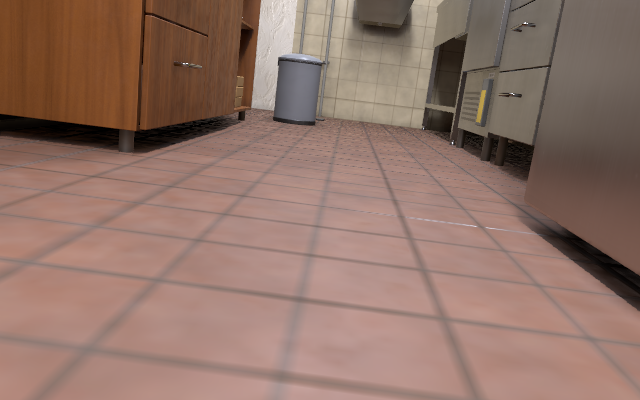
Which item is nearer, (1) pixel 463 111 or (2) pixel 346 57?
(1) pixel 463 111

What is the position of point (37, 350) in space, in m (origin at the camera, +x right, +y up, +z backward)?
(-0.213, -0.113, -0.394)

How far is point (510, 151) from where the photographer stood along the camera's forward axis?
9.539ft

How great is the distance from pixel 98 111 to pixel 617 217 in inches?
44.40

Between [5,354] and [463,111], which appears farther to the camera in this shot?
[463,111]

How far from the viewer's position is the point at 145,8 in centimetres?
123.2

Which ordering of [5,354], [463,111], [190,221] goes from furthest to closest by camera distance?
[463,111] > [190,221] > [5,354]

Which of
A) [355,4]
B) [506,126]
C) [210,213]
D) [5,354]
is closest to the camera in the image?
[5,354]

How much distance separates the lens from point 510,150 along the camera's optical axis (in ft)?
9.782

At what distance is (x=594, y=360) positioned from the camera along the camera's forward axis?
49.1cm

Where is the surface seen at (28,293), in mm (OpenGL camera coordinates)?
(-270, -87, -485)

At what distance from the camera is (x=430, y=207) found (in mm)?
1104

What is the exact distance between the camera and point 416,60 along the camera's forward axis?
12.945ft

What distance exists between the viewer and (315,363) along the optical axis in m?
0.424

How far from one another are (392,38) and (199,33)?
99.63 inches

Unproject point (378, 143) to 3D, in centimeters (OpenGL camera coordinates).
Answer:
(27.0, 26.1, -241.0)

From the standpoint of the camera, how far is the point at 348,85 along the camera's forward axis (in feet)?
13.157

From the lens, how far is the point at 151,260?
605 mm

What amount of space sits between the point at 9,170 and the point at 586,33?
3.430 feet

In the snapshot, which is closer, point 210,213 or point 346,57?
point 210,213

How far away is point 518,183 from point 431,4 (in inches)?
103.30

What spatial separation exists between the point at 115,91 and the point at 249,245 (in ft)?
2.494

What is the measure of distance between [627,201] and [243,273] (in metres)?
0.502
